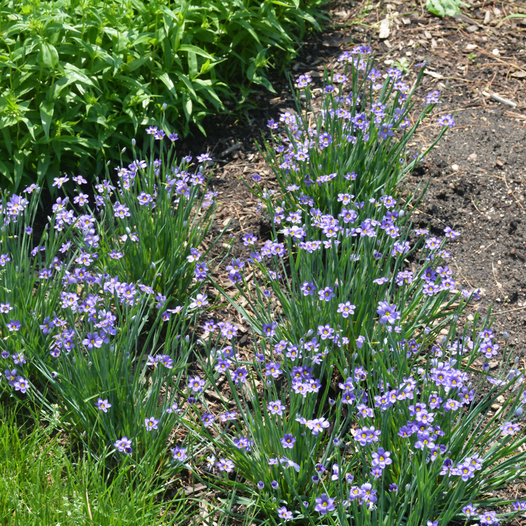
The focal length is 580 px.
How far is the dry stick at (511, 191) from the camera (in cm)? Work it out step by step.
Endpoints: (502, 177), (523, 210)
True size ≈ 25.9 cm
Size in pixels = √((523 − 502)² + (210 − 177)²) = 39 px
Distance = focal length × true size / size in pixels = 580 × 25.9 / 39 = 385.2 cm
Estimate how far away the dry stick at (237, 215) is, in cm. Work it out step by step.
Endpoints: (222, 200), (243, 231)
True size ≈ 25.0 cm
Size in pixels = √((243 − 222)² + (231 − 200)²) = 37 px
Distance = focal length × true size / size in pixels = 580 × 25.0 / 37 = 391.9 cm
